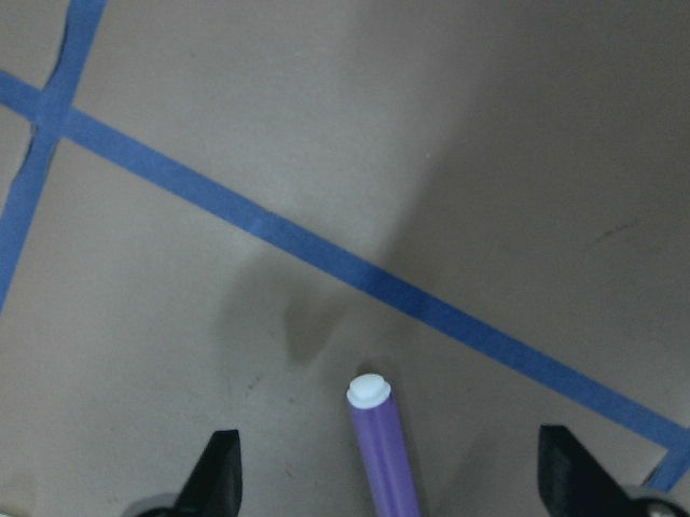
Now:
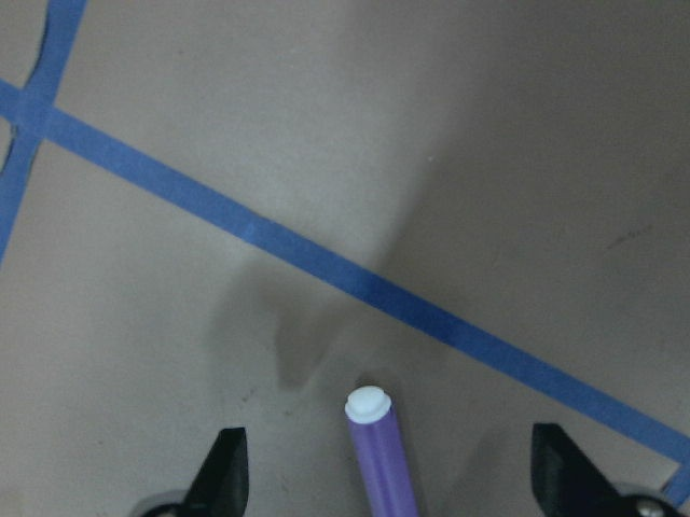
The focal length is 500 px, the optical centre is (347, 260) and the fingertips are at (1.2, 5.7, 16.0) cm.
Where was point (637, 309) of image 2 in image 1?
[625, 300]
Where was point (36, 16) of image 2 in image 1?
[56, 21]
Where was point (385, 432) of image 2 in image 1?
[385, 417]
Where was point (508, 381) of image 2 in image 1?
[502, 369]
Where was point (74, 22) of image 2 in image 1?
[92, 26]
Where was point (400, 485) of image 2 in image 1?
[400, 468]
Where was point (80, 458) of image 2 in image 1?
[93, 444]
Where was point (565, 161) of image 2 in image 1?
[557, 157]
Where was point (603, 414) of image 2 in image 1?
[593, 401]
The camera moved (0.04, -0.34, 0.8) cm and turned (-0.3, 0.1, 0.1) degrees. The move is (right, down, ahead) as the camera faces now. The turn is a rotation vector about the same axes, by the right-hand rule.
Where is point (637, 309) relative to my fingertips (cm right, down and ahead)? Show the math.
Match in image 1: (625, 300)
Lens distortion: small
Without the rotation = (625, 300) rotated by (0.3, -0.1, -0.1) degrees = (624, 297)
Parallax in x = 624 - 637 = -13 px
Pixels from centre = 624 - 347 = 277 px
Depth = (focal length · move right - pixels from centre · move ahead) / parallax = (500 · 0.04 - 277 · 0.8) / (-13) = (20 - 221.6) / (-13) = -201.6 / (-13) = 15.5 cm
Right of the camera = (x - centre x) · depth / focal length = (637 - 347) · 15.5 / 500 = 9.0 cm
Down from the camera = (y - centre y) · depth / focal length = (309 - 260) · 15.5 / 500 = 1.5 cm
Offset = (right, down, depth) - fingertips = (9.0, 1.5, 15.5) - (1.2, 5.7, 16.0) = (7.8, -4.2, -0.5) cm
Would the fingertips close on that exact spot? no
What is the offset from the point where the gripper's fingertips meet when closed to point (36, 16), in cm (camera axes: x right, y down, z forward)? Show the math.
Match in image 1: (56, 21)
Lens distortion: small
Without the rotation = (56, 21) rotated by (0.3, -0.1, -0.1) degrees = (54, 18)
Parallax in x = 54 - 36 = 18 px
Pixels from centre = 54 - 347 = -293 px
Depth = (focal length · move right - pixels from centre · move ahead) / parallax = (500 · 0.04 - (-293) · 0.8) / 18 = (20 - (-234.4)) / 18 = 254.4 / 18 = 14.1 cm
Right of the camera = (x - centre x) · depth / focal length = (36 - 347) · 14.1 / 500 = -8.8 cm
Down from the camera = (y - centre y) · depth / focal length = (16 - 260) · 14.1 / 500 = -6.9 cm
Offset = (right, down, depth) - fingertips = (-8.8, -6.9, 14.1) - (1.2, 5.7, 16.0) = (-10.0, -12.6, -1.9) cm
Would the fingertips close on that exact spot? no
